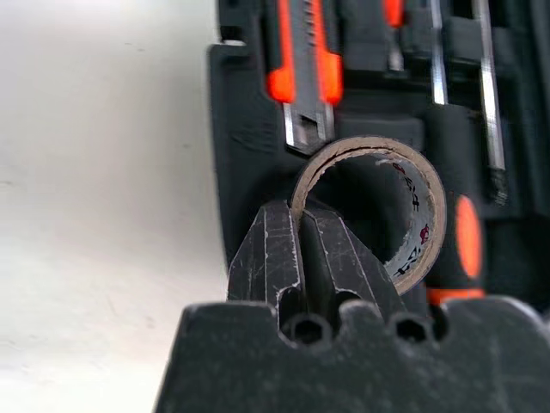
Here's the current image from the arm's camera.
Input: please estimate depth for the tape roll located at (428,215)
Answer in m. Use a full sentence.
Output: Measured from the camera, the tape roll located at (428,215) is 0.103 m away.
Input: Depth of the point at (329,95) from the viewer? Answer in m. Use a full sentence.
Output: From the lens, the point at (329,95) is about 0.133 m away.
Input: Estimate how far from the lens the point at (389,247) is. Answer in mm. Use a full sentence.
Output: Along the camera's viewing axis, the point at (389,247) is 124 mm out.
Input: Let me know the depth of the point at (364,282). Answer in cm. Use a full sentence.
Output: Measured from the camera, the point at (364,282) is 6.3 cm away.
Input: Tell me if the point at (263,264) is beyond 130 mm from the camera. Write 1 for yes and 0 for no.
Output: 0
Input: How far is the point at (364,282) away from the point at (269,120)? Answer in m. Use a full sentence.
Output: The vector from the point at (364,282) to the point at (269,120) has a length of 0.080 m.
